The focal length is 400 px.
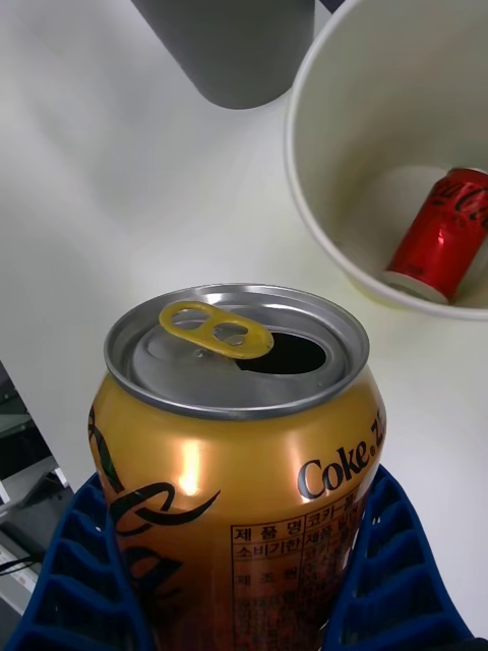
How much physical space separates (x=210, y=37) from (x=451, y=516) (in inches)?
20.88

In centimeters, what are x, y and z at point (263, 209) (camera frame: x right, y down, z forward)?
(3.0, -14.8, 49.6)

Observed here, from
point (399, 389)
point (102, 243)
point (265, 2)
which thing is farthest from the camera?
point (102, 243)

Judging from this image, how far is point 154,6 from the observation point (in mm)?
339

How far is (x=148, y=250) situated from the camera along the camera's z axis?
20.73 inches

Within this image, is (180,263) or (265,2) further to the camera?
(180,263)

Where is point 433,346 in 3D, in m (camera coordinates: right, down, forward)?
(0.211, 0.019, 0.434)

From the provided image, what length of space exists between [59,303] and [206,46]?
1.197 feet

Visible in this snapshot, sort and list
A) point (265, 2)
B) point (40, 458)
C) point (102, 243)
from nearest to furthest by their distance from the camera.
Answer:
point (265, 2) → point (102, 243) → point (40, 458)

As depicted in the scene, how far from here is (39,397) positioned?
54.6 cm

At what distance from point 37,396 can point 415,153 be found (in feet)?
1.815

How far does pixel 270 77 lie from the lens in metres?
0.445

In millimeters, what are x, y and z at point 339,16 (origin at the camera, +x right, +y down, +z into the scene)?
(56, -176, 223)

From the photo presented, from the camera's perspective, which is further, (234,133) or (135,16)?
(135,16)

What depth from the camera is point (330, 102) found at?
0.275 meters

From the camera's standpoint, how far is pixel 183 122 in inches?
21.03

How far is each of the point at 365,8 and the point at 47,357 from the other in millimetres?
516

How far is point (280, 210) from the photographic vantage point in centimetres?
49.1

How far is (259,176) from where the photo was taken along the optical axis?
0.502 m

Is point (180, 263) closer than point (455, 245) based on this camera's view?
No

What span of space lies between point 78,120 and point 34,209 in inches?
5.67

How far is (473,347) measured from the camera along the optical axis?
424 mm

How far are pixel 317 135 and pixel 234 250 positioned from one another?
23.1 cm
